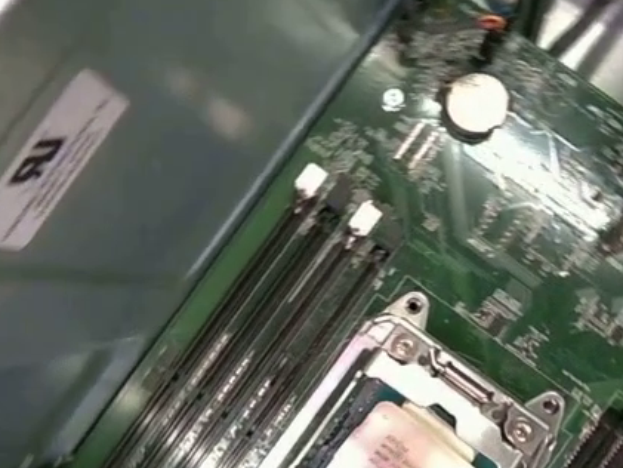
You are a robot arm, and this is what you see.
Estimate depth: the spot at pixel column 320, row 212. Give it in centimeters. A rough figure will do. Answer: 19 cm from the camera.
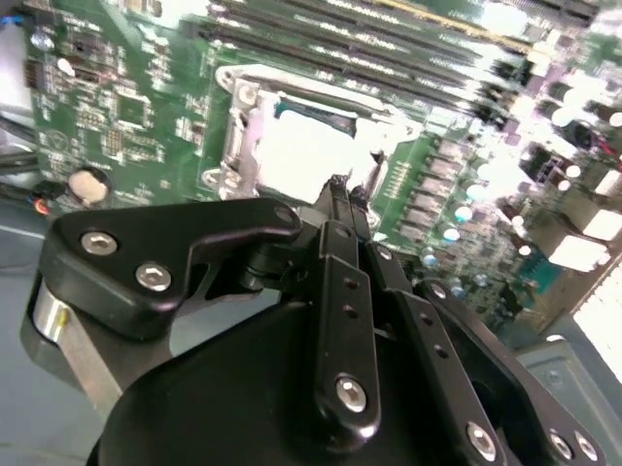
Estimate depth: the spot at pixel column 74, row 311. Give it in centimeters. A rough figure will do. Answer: 7 cm from the camera.
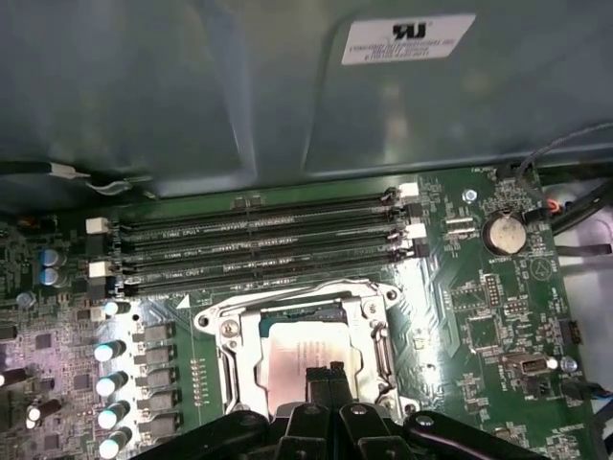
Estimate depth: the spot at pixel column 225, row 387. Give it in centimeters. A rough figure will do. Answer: 18 cm from the camera.
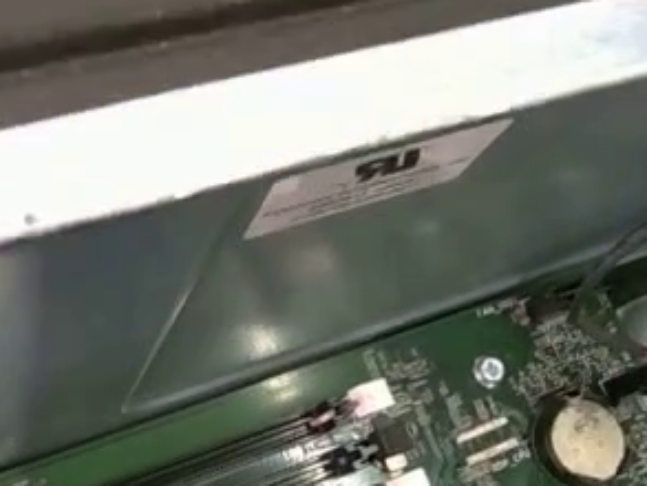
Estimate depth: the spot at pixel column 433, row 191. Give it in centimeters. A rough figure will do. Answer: 12 cm from the camera.
